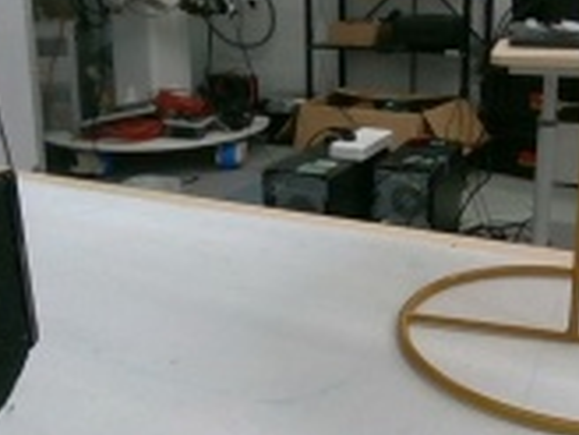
- Please report the distance between the lens and the surface at (164,15).
- 305.7 centimeters
- how far away is the surface at (418,270) from the camera in this shot
- 44.0 centimeters
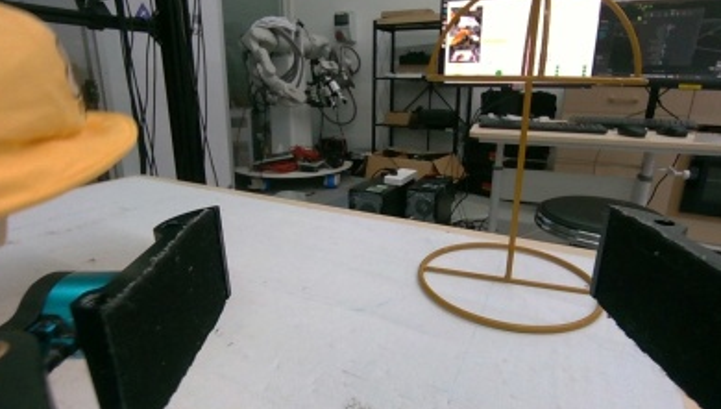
- Please report the distance between the lens and the surface at (389,136).
- 350.8 centimeters
- how far away is the surface at (379,37) from the camera in this shot
- 334.8 centimeters
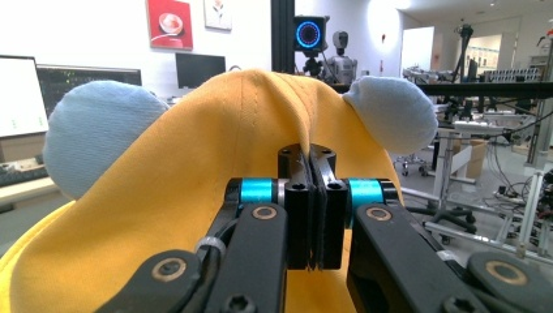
- Please report the distance between the lens and the surface at (187,22).
- 317.1 centimeters
- how far away is the surface at (210,132) from the camera in this shot
- 12.6 centimeters
